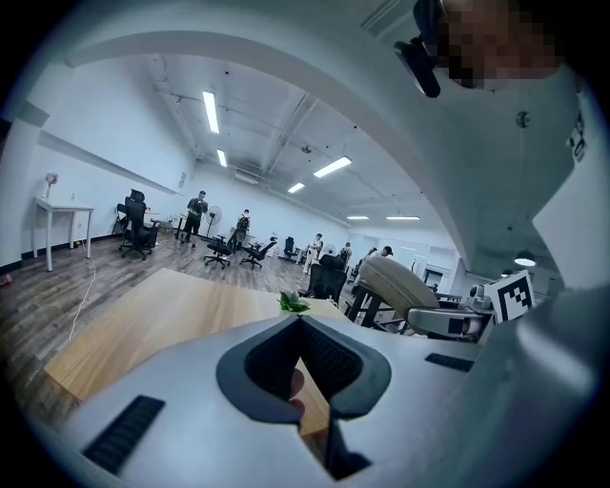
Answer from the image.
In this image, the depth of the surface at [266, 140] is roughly 3.27 m.
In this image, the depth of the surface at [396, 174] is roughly 3.31 m.
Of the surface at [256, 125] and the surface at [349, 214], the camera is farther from the surface at [349, 214].
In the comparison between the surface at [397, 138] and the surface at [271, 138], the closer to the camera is the surface at [397, 138].
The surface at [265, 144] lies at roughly 3.46 m from the camera.
